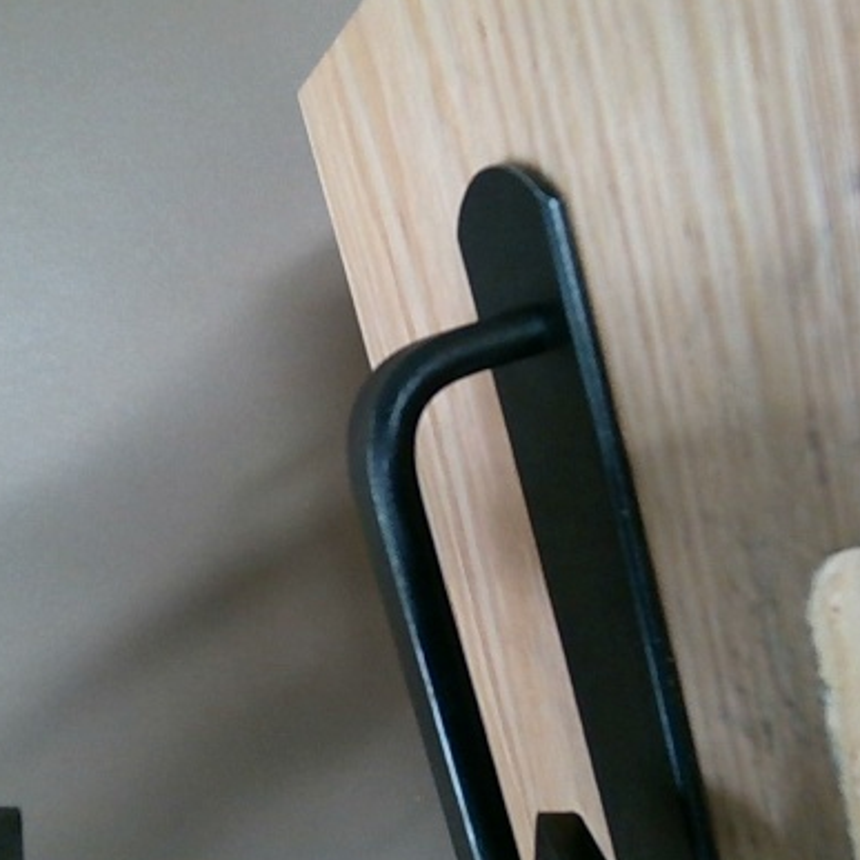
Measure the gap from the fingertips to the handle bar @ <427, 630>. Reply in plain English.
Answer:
6.1 centimetres from the fingertips.
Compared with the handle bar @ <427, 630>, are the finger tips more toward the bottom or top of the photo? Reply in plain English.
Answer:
The finger tips are nearer the bottom of the photo than the handle bar @ <427, 630>.
